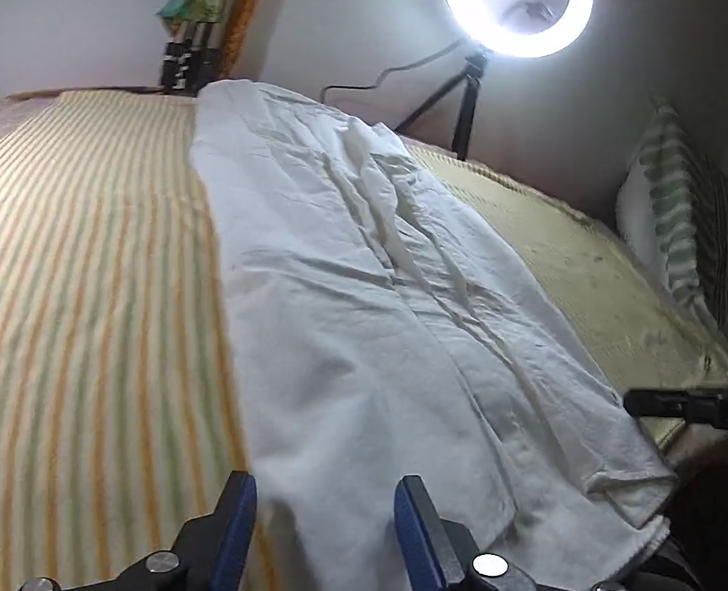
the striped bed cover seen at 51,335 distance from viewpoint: 14.7cm
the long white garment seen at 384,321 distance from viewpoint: 20.4cm
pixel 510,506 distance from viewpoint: 14.2cm
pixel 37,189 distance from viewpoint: 23.0cm
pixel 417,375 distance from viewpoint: 17.9cm
